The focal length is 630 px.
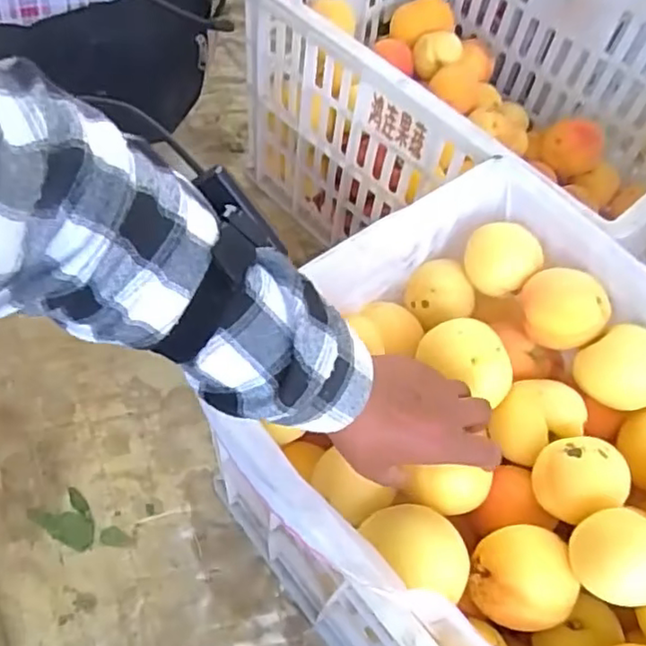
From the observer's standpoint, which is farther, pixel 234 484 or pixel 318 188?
pixel 318 188

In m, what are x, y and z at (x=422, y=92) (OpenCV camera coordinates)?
(0.094, -0.220, 0.637)

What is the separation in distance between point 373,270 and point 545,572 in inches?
10.62

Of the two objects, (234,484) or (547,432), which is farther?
(234,484)

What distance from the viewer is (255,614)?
63.4cm

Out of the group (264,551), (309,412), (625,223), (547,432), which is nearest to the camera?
(309,412)

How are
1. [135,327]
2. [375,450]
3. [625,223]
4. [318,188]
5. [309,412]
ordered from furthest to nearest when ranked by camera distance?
1. [318,188]
2. [625,223]
3. [375,450]
4. [309,412]
5. [135,327]

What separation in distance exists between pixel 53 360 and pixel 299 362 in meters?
0.536

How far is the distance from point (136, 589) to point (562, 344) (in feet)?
1.584

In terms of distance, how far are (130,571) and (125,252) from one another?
47.9 centimetres

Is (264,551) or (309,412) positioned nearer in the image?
(309,412)

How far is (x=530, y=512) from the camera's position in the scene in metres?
0.497

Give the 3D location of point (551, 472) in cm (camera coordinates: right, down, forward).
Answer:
(16.7, 11.1, 46.7)

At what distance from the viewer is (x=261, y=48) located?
764 millimetres

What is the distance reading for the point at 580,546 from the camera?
433 millimetres

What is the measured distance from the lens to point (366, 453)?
0.416m

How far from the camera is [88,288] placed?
28.8 cm

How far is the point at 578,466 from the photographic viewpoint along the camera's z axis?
460 millimetres

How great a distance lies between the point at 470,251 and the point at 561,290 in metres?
0.091

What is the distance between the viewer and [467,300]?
1.912ft

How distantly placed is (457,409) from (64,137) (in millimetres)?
301

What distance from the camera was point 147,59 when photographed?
2.296ft

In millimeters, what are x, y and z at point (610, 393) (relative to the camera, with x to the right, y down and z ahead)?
(234, 59, 530)
